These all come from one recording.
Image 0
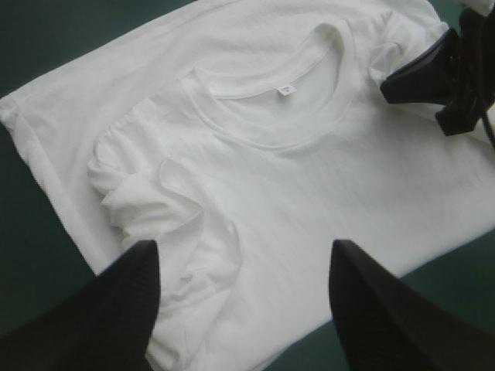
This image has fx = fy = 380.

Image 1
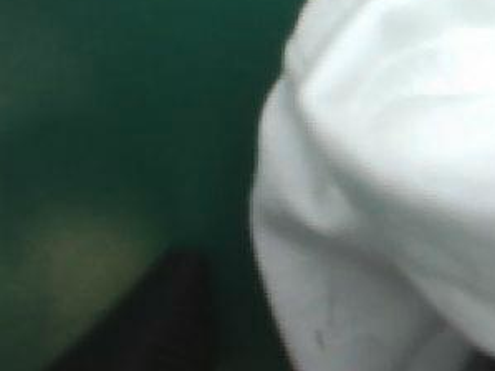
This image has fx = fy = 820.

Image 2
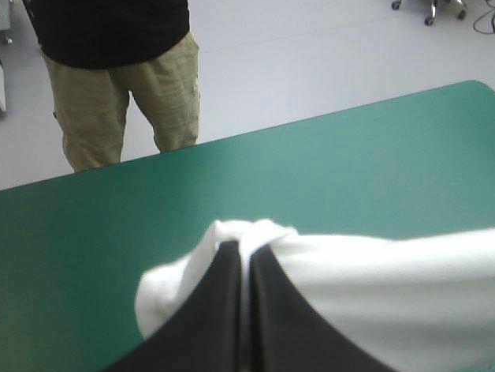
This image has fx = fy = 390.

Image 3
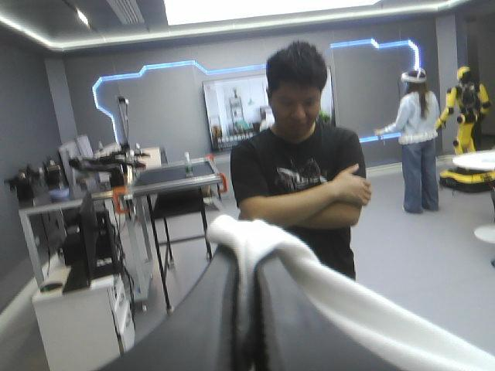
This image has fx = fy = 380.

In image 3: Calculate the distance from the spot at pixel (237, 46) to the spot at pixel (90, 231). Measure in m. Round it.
Approx. 4.12 metres
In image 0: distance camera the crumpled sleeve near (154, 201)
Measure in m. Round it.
Approx. 0.32 metres
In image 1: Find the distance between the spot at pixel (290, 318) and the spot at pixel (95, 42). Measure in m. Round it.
Approx. 0.04 metres
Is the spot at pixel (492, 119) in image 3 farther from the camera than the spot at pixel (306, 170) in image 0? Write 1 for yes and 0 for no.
1
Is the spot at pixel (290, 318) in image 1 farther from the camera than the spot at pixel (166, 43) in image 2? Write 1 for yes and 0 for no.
0
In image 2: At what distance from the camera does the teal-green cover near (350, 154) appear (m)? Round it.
Approx. 0.74 metres
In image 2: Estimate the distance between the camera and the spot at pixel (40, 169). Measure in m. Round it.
Approx. 1.74 metres
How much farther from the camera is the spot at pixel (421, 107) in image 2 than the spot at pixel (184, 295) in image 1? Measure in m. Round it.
0.72 metres
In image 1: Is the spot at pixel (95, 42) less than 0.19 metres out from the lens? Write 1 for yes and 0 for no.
1
